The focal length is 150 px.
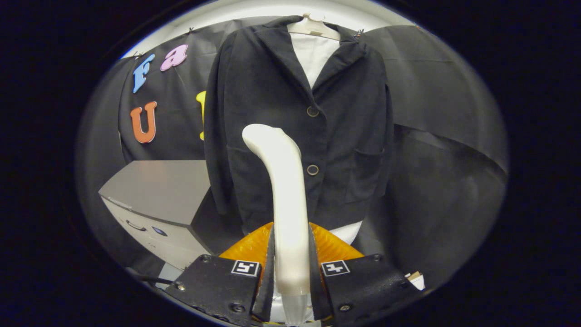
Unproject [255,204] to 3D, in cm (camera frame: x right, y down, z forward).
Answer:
(-8.2, 9.4, 29.2)

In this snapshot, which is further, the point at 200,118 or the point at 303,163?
the point at 200,118

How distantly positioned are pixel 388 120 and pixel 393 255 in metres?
0.816

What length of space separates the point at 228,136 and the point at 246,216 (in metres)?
0.206

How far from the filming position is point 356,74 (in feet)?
0.769

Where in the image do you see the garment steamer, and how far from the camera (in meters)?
(286,200), 0.121 meters

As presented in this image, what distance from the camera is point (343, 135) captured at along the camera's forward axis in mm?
280

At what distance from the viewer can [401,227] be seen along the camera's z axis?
19.43 inches

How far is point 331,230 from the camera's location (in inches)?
13.86

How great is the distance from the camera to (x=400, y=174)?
50.6 cm

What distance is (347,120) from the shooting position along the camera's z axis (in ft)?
0.891

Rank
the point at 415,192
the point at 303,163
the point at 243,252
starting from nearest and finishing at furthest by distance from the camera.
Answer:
the point at 243,252
the point at 303,163
the point at 415,192

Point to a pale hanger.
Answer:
(313, 25)

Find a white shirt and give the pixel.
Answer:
(313,54)

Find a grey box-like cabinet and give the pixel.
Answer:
[154, 190]

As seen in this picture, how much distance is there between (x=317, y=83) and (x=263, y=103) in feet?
0.361

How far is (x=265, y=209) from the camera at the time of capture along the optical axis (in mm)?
300

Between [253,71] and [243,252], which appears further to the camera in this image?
[253,71]

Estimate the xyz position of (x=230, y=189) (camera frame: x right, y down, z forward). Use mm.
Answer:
(-151, 65, 320)

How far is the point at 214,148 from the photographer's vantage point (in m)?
0.266

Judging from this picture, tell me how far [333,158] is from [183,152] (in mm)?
811

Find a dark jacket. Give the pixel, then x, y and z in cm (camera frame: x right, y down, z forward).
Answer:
(272, 91), at (-3.8, -14.9, 22.0)
